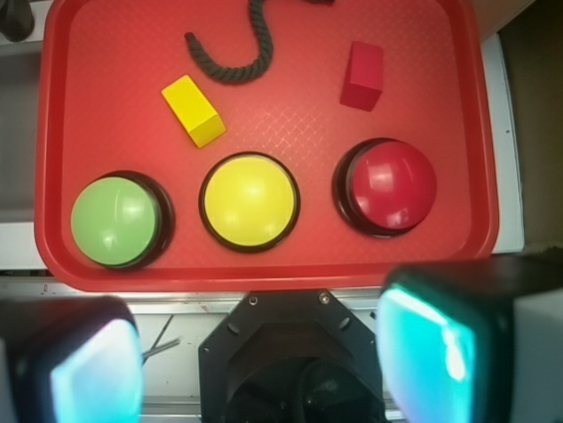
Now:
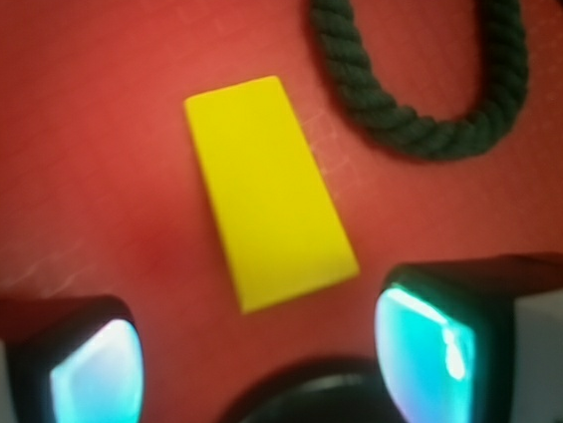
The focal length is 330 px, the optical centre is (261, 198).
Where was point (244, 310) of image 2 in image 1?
[187, 131]
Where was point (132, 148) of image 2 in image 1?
[150, 110]
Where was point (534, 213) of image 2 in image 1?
[298, 85]
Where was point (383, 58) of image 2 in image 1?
[219, 56]
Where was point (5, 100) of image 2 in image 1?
[109, 108]
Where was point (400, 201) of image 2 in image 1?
[239, 98]
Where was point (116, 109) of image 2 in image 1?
[142, 100]
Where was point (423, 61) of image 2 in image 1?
[234, 51]
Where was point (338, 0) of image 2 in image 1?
[195, 45]
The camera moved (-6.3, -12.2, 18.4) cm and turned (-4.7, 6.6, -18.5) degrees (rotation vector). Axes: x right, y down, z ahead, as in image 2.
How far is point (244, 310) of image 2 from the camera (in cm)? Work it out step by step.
In image 1: (187, 131)
Lens distortion: small
Corrected for the turn = (187, 131) rotated by (4.7, -6.6, 18.5) degrees = (176, 73)
Parallax in y = 73 − 310 = -237 px
Pixels from centre = 73 − 198 = -125 px
Depth = (focal length × move down − pixels from centre × move ahead) ÷ parallax = (330 × (-12.2) − (-125) × 18.4) ÷ (-237) = (-4026 − (-2300)) ÷ (-237) = -1726 ÷ (-237) = 7.3 cm
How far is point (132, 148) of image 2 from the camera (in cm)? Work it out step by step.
In image 1: (150, 110)
Lens distortion: small
Corrected for the turn = (150, 110) rotated by (4.7, -6.6, 18.5) degrees = (144, 37)
Parallax in y = 37 − 148 = -111 px
Pixels from centre = 37 − 198 = -161 px
Depth = (focal length × move down − pixels from centre × move ahead) ÷ parallax = (330 × (-12.2) − (-161) × 18.4) ÷ (-111) = (-4026 − (-2962.4)) ÷ (-111) = -1063.6 ÷ (-111) = 9.6 cm
